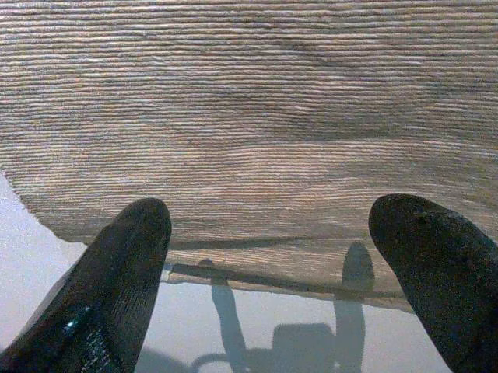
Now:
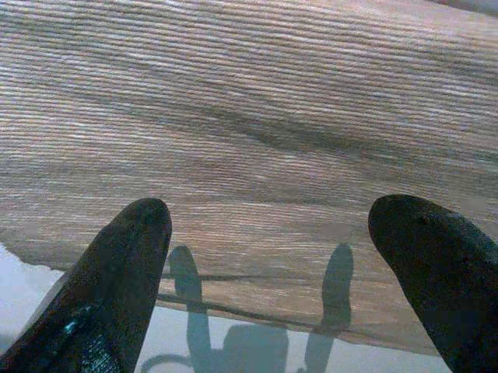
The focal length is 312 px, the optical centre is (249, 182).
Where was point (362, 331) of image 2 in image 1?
hidden
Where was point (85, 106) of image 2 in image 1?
[96, 37]
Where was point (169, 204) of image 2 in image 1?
[199, 153]
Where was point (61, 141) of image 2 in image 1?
[76, 85]
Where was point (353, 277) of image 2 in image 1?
hidden
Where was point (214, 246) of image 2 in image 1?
[253, 202]
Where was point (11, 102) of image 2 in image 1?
[19, 43]
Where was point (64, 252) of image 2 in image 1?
[96, 221]
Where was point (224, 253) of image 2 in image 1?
[265, 210]
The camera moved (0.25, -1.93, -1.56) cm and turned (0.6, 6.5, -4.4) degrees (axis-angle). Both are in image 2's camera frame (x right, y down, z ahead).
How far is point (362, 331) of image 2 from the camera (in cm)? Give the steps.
Match in image 1: hidden, so can't triangulate
Estimated depth ≈ 17.5 cm
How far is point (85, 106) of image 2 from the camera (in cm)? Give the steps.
Match in image 1: (96, 37)
Lens distortion: small
With the camera's turn undone = (96, 37) rotated by (-0.6, -6.5, 4.4) degrees = (63, 19)
Shift in y = 19 − 106 = -87 px
Pixels from centre = 19 − 182 = -163 px
Depth = (focal length × move down − pixels from centre × move ahead) ÷ shift = (312 × (-1.93) − (-163) × (-1.56)) ÷ (-87) = (-602.16 − 254.28) ÷ (-87) = -856.44 ÷ (-87) = 9.8 cm
